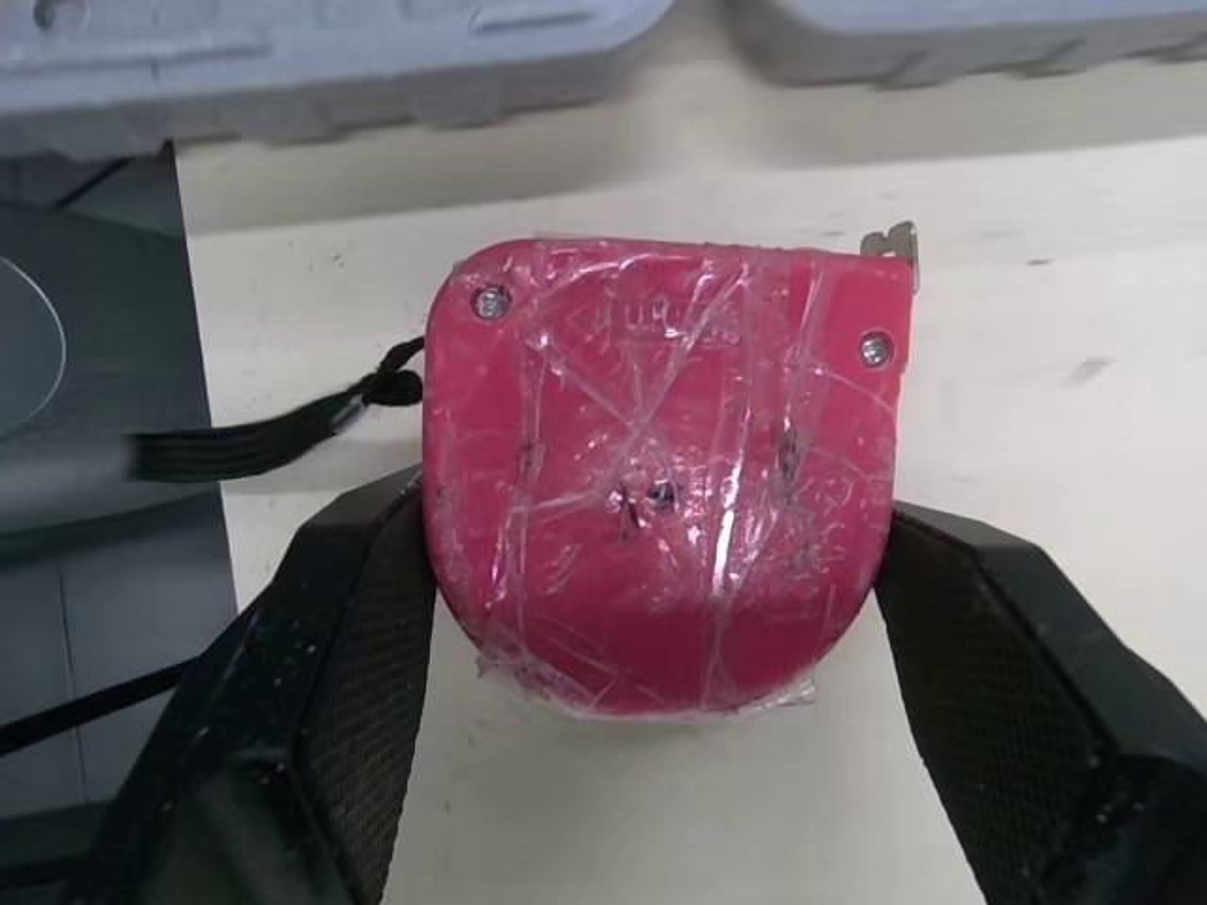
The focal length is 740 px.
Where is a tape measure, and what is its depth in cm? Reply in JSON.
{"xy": [661, 470], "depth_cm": 8.5}
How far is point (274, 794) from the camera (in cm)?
5.5
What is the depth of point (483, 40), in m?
0.094
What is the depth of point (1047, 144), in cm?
12.4
